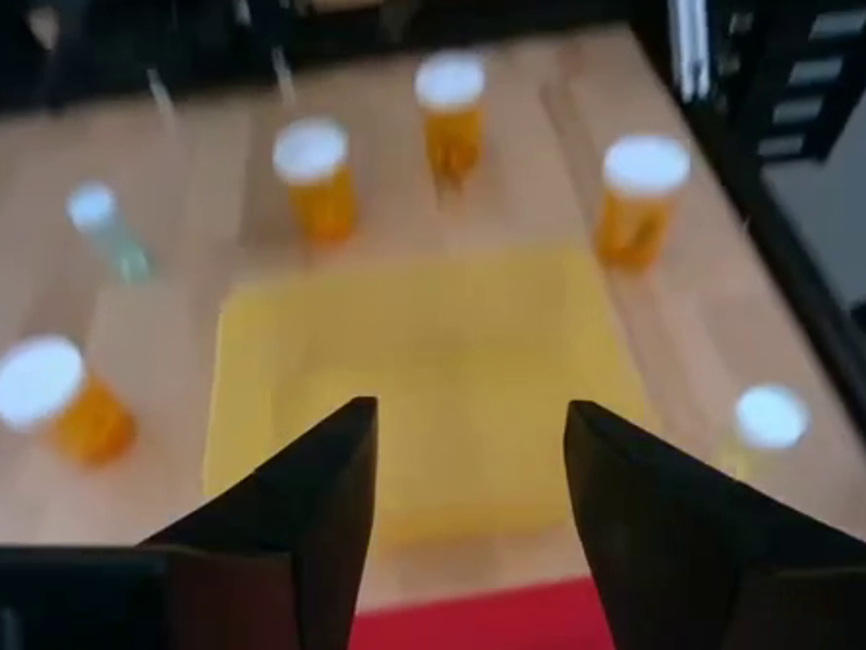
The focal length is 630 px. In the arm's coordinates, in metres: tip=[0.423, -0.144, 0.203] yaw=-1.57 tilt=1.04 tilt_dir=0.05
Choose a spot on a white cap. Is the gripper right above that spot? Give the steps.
White cap: pixel (35, 378)
Where the gripper would land: below the picture
Error right in the picture ~ -0.209 m
Error up in the picture ~ 0.118 m
Picture right, in the arm's axes = (cos(yaw), sin(yaw)) = (cos(-1.57), sin(-1.57)) = (0.001, -1.000)
Picture up, in the arm's axes = (-sin(yaw), cos(yaw)) = (1.000, 0.001)
Move = error right * picture right + error up * picture up = -0.209 * (0.001, -1.000) + 0.118 * (1.000, 0.001) = (0.118, 0.209) m
Goal = tip + move = (0.423, -0.144) + (0.118, 0.209) = (0.541, 0.065) m
Distance to move = sqrt(0.118**2 + 0.209**2) = 0.240 m
Lined up (within 0.02 m)? 0.240 >= 0.02, so no
